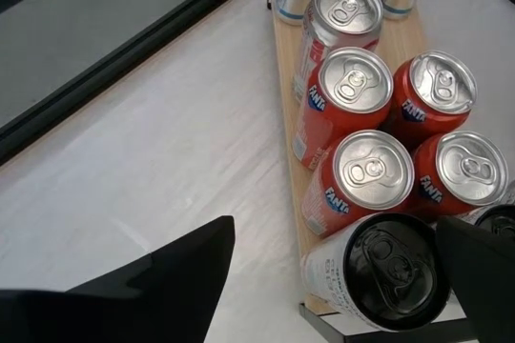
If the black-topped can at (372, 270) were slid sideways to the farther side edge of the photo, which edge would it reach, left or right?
left
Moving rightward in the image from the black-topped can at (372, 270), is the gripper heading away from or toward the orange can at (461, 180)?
toward
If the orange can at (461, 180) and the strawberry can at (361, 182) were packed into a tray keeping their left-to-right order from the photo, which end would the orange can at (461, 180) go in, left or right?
right
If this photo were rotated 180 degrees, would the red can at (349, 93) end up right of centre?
no
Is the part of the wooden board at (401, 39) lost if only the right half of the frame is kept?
no
